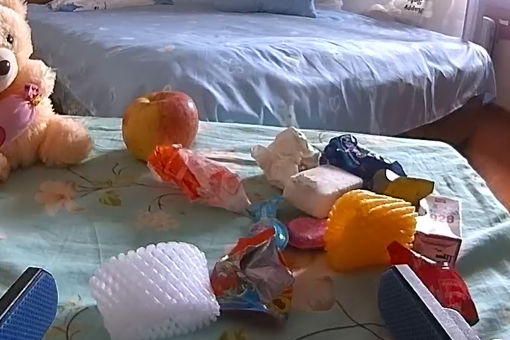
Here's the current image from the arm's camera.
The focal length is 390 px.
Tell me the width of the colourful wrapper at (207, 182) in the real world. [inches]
1.7 in.
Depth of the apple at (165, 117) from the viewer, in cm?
44.2 cm.
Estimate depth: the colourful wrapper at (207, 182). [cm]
38.3 cm.
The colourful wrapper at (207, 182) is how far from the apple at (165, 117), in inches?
4.1 in.
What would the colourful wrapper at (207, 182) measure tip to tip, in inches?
4.6 in.
